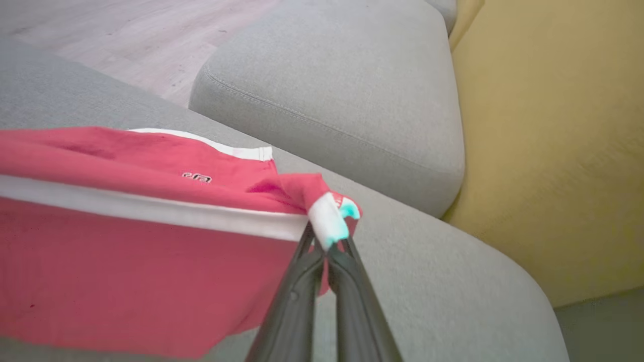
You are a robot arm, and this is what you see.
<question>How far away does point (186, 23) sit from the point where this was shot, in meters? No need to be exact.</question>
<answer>Approximately 1.11 m</answer>
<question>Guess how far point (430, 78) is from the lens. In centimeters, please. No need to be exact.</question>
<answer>Approximately 59 cm</answer>
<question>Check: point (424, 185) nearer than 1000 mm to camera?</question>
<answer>Yes</answer>
